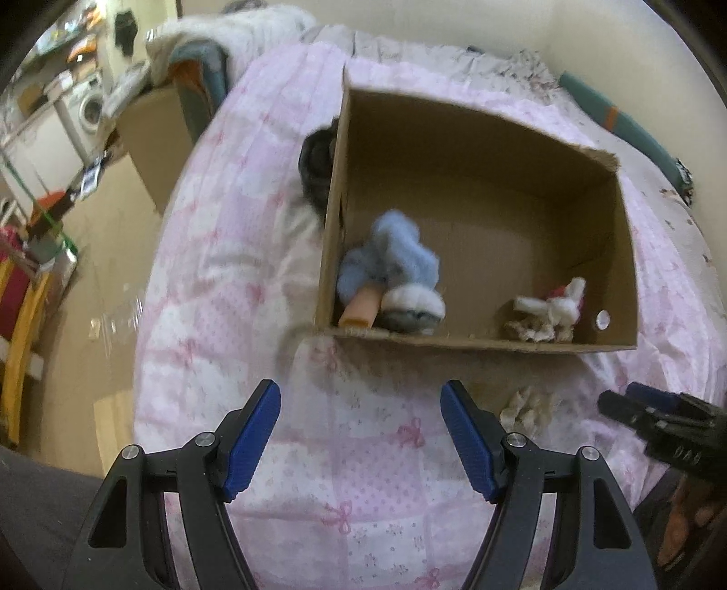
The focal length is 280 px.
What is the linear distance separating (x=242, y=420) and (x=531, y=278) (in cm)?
29.2

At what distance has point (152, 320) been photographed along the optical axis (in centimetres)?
23.9

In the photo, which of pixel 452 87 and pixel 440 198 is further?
pixel 452 87

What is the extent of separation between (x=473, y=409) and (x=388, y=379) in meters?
0.132

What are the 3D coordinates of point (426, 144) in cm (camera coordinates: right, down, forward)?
(6.1, -15.3, 22.3)

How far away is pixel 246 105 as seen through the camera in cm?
34.7

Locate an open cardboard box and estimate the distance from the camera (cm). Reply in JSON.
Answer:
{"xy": [472, 343], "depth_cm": 15.6}

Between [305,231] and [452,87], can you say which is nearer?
[305,231]

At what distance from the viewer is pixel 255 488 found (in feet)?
0.517

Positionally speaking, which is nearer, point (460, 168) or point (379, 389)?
point (379, 389)

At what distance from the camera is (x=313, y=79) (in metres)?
0.446

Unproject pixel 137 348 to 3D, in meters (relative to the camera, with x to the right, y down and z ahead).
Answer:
(-0.239, 0.043, 0.228)

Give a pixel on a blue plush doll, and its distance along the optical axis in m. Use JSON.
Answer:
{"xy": [395, 268], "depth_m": 0.194}

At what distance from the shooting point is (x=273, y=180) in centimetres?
31.6

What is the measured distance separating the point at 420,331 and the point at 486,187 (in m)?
0.192

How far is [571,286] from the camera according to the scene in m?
0.210

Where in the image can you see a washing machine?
(86, 109)

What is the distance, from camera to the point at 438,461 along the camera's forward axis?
0.188 m

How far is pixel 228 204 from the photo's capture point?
280mm

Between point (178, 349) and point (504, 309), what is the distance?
0.308 metres

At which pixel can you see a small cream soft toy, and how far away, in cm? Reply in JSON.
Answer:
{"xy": [526, 406], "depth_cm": 19.5}
